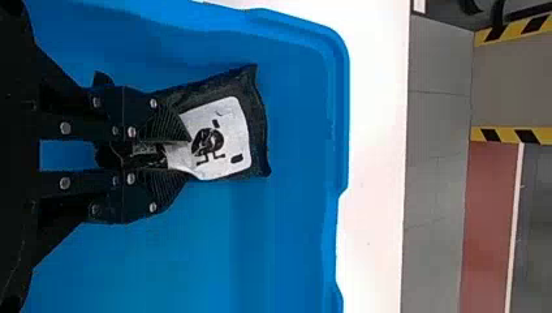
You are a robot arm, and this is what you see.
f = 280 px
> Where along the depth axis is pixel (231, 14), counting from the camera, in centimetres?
17 cm.
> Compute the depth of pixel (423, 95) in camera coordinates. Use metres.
1.63 m.
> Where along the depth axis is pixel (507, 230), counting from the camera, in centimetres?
242 cm.
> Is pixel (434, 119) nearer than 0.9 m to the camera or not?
Nope.
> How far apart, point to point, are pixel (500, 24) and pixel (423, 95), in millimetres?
940 mm.
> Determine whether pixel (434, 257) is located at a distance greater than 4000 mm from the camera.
Nope.
